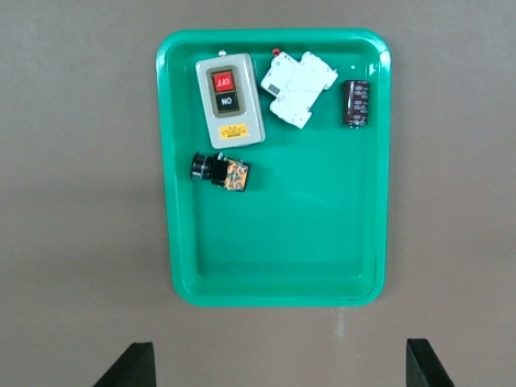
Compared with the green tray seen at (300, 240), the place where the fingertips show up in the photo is lower.
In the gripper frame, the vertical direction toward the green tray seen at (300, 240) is down.
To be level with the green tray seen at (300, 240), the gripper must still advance 380 mm.
